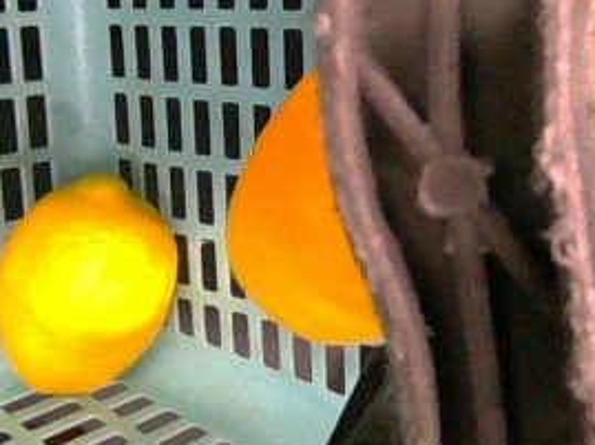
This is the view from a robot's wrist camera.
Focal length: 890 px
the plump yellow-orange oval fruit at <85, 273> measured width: 7.4 cm
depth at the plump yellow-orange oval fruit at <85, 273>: 29.9 cm
